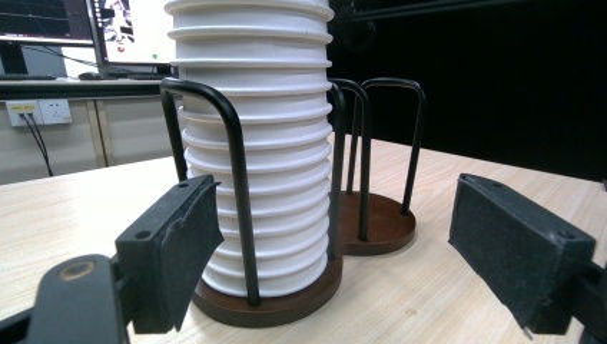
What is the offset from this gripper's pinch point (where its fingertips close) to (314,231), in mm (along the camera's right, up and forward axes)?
(-4, -27, 69)

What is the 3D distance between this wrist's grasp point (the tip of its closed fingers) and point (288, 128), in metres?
0.052

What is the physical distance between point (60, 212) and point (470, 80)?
3.452ft

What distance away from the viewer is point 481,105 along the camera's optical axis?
3.089 feet

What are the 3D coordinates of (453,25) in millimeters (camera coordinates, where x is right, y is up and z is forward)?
(475, 469, 983)

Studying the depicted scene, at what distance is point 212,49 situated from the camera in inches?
5.42

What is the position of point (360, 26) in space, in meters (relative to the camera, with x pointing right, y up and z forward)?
(0.245, 0.635, 1.349)

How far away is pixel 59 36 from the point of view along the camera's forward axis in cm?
140.3

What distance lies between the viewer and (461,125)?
39.89 inches

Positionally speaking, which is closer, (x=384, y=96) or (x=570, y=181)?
(x=570, y=181)

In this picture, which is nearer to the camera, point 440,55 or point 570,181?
point 570,181

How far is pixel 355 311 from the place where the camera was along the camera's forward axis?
185 millimetres

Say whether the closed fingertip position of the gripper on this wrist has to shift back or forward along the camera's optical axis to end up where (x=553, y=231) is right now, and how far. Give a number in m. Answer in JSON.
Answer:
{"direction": "back", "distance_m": 0.046}

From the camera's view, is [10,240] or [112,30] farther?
[112,30]

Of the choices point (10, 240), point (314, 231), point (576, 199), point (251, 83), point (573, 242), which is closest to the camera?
point (573, 242)

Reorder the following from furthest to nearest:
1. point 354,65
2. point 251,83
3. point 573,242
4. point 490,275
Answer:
point 354,65
point 251,83
point 490,275
point 573,242

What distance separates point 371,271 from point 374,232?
0.127 ft

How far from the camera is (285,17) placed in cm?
13.7

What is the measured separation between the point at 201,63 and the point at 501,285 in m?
0.138

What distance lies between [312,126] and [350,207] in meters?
0.153

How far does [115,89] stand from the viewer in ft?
3.897

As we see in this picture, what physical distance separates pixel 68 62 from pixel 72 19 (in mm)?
201

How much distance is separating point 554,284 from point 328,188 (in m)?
0.131

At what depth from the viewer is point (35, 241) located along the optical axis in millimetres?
255

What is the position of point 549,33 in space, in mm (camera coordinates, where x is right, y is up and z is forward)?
(614, 347, 772)

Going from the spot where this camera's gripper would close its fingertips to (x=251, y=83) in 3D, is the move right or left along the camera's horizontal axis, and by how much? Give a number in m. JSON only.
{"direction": "left", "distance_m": 0.033}

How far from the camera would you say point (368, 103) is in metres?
0.212
